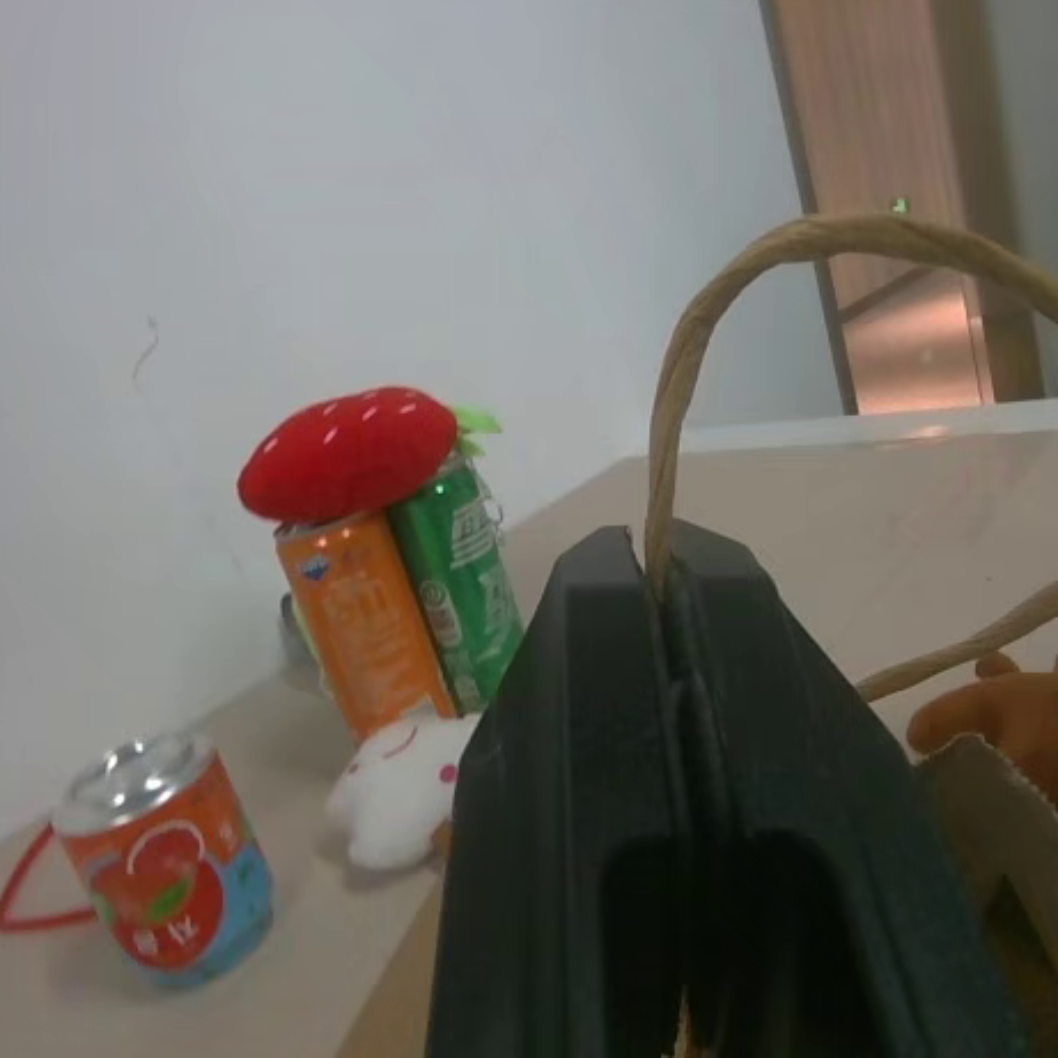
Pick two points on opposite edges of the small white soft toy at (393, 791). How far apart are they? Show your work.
Actual size: about 6.8 cm
Edges: (371, 867), (415, 720)
Apparent size = sqrt((415 - 371)^2 + (867 - 720)^2) = 153 px
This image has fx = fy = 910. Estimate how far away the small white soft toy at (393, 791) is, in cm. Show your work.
Depth = focal length * actual size / apparent size = 910 * 6.8 / 153 = 40.4 cm
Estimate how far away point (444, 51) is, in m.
0.797
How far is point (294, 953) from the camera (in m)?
0.354
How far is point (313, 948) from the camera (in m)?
0.354
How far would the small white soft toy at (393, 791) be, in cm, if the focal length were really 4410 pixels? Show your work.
Depth = focal length * actual size / apparent size = 4410 * 6.8 / 153 = 196.0 cm
